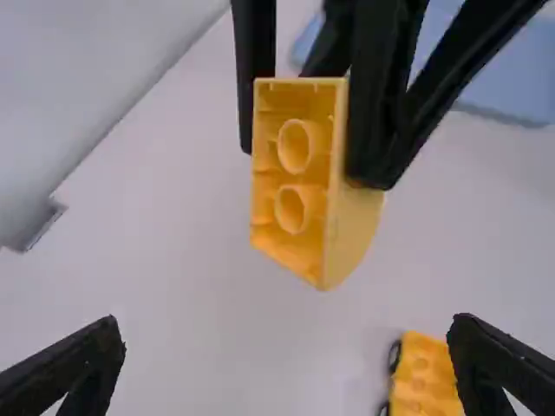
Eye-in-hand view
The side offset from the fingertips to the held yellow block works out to 0.002 meters to the right.
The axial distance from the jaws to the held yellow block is 0.008 meters.
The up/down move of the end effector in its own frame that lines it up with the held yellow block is 0.043 meters up.
